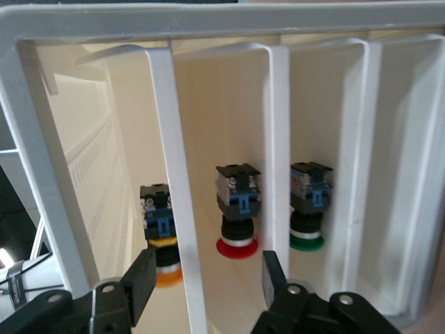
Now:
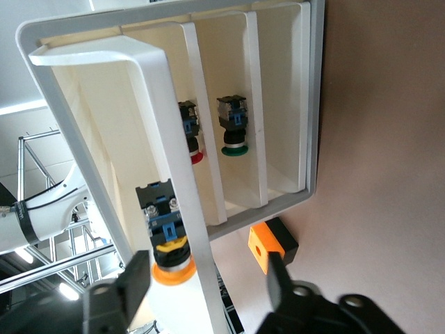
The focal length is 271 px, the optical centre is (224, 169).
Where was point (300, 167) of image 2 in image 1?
[404, 279]
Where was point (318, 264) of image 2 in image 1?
out of view
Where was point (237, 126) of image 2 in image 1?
[315, 209]
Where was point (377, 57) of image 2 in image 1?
out of view
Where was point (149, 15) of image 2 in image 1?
[222, 23]
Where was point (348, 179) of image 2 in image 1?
out of view
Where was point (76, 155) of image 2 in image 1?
[58, 242]
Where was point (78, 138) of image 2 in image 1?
[68, 213]
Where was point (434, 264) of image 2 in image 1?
out of view
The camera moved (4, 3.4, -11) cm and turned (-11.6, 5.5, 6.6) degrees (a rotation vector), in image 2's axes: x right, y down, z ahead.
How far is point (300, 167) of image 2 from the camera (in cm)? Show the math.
In image 1: (404, 279)
Lens distortion: small
Without the rotation = (404, 279) rotated by (11.6, -5.5, -6.6) degrees = (368, 198)
Disparity in x = 368 - 300 = 68 px
Pixels from centre = 368 - 224 = 144 px
Depth = (focal length · move right - pixels from centre · move ahead) / disparity = (271 · 4 - 144 · (-11)) / 68 = (1084 - (-1584)) / 68 = 2668 / 68 = 39.2 cm
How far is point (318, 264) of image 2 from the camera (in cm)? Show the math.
In image 1: out of view, so can't triangulate
Depth ≈ 46.4 cm
